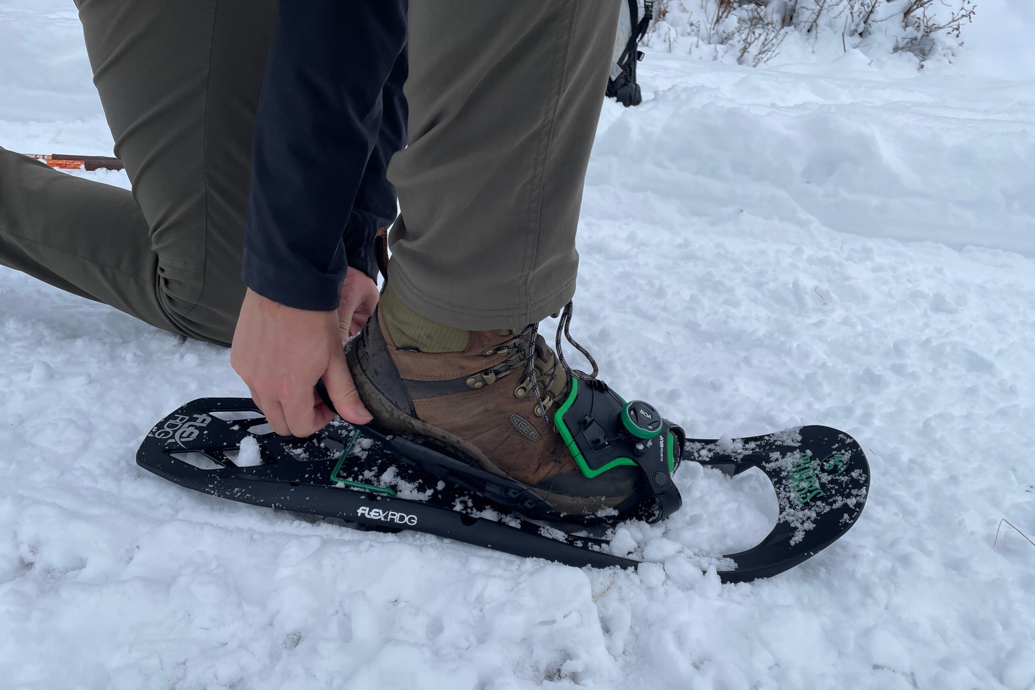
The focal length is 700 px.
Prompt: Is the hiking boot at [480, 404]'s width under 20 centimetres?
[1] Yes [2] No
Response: [1] Yes

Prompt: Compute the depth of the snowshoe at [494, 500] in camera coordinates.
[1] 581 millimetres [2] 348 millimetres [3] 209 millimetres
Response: [1] 581 millimetres

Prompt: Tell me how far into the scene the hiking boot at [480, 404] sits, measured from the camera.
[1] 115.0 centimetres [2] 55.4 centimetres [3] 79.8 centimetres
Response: [2] 55.4 centimetres

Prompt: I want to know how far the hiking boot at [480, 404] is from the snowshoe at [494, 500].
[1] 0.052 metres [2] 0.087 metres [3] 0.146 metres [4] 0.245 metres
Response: [2] 0.087 metres

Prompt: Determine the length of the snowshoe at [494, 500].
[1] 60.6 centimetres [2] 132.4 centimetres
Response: [1] 60.6 centimetres

